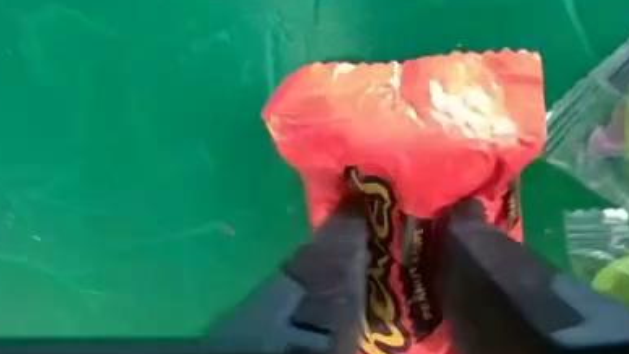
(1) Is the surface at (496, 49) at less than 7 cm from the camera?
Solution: nope
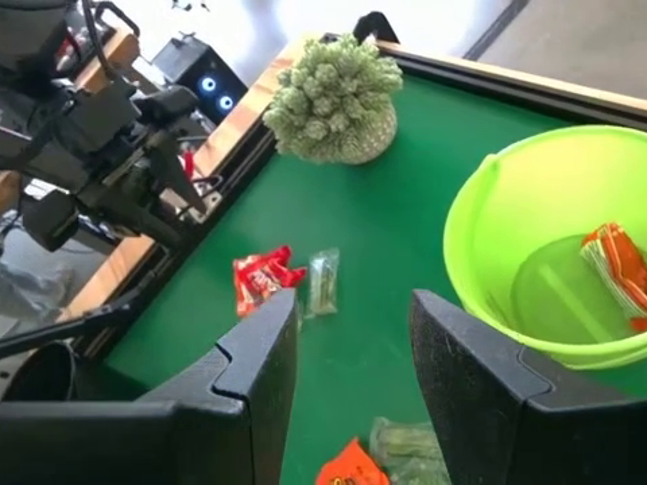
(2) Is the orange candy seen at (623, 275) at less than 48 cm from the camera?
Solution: yep
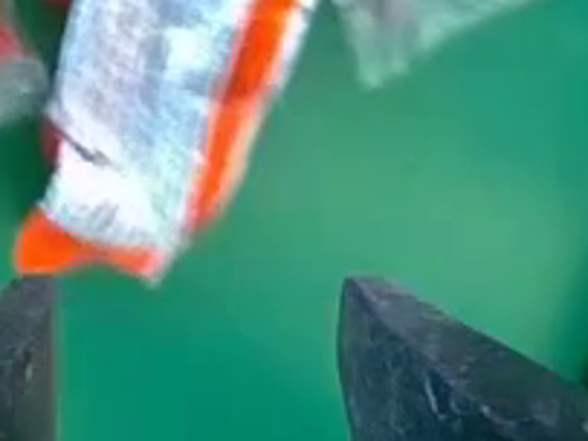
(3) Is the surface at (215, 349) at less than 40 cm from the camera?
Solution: yep
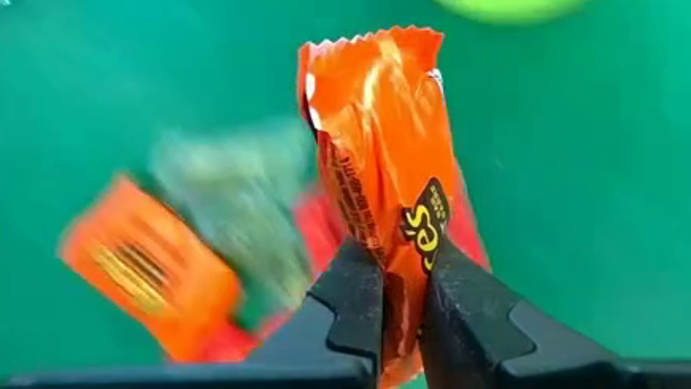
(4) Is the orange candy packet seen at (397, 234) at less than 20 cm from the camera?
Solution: yep
